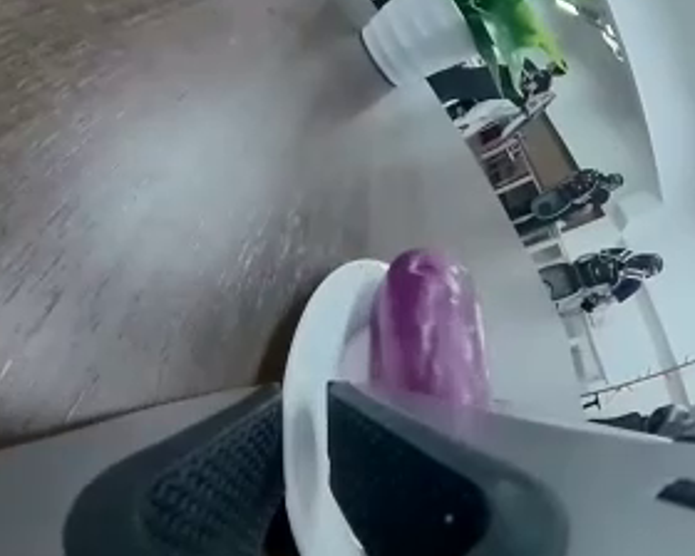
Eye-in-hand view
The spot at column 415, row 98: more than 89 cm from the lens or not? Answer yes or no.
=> No
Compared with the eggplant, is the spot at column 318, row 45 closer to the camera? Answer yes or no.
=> No
